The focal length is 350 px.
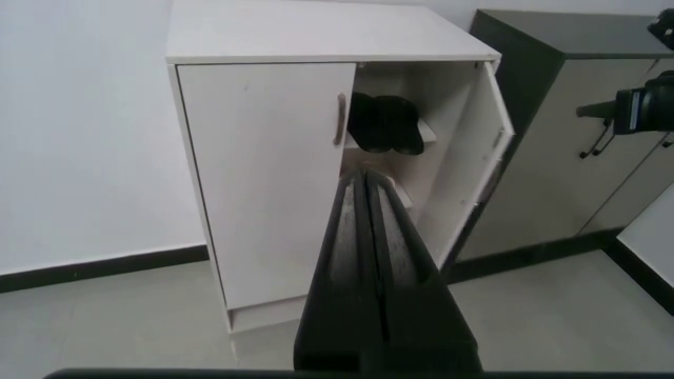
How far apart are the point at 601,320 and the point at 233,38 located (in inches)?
51.47

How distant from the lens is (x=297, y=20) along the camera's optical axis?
530 millimetres

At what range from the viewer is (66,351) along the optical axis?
2.737ft

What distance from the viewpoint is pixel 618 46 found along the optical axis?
0.645m

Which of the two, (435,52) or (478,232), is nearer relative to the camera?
(435,52)

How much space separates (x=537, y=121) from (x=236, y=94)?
1.847 feet

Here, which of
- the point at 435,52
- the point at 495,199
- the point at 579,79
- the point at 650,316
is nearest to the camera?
the point at 435,52

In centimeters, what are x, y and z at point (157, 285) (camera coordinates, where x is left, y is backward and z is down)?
(50.9, -97.6, 26.2)

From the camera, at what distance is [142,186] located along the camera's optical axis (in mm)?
820

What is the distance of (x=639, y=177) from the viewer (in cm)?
98.5

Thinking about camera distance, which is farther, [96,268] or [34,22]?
[96,268]

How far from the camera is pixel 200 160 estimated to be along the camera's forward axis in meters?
0.490

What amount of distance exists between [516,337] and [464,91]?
2.568 feet

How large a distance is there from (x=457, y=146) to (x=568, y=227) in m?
0.679

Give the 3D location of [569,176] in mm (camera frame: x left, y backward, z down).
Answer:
(-575, -849, -43)

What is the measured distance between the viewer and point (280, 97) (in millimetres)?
464

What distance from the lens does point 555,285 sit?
3.791ft

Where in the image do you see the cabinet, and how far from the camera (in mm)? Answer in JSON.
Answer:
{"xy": [273, 167], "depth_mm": 544}
